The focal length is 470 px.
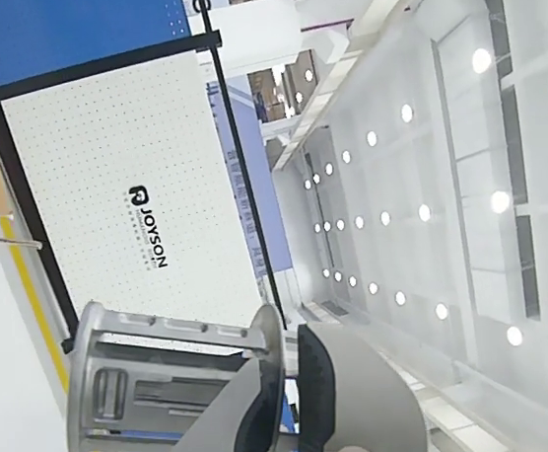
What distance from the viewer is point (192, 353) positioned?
0.425 feet

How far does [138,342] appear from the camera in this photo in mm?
127

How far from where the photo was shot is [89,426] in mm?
123

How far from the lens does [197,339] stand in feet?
0.43

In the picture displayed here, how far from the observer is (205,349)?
131mm

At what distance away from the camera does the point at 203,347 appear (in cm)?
13.1

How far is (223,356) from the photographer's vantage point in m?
0.13

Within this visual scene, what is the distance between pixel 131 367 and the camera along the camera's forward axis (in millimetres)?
125
